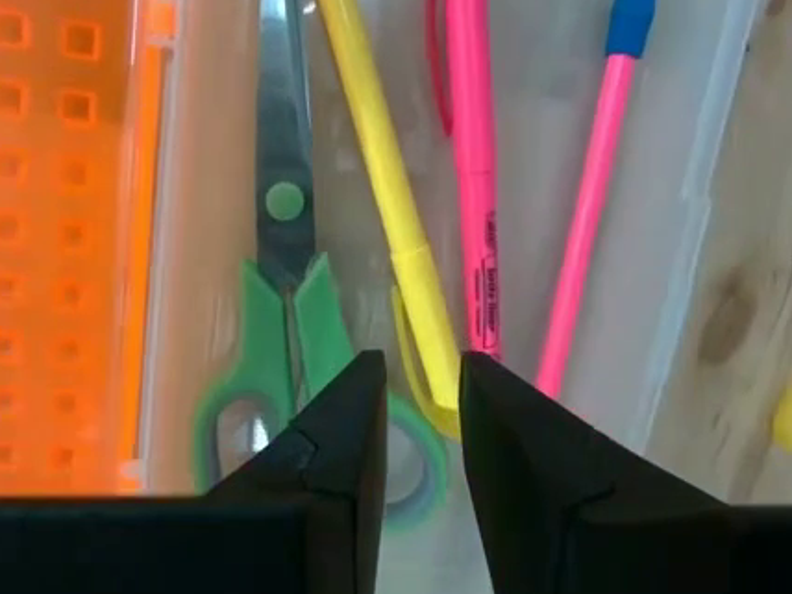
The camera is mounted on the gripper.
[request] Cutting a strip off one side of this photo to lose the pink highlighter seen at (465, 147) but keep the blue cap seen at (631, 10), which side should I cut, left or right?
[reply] left
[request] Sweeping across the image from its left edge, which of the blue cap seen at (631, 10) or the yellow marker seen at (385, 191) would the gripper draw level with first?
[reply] the yellow marker
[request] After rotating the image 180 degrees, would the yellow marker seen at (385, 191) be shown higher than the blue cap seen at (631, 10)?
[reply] yes
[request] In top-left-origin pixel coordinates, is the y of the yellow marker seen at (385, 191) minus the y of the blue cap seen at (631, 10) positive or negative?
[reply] positive
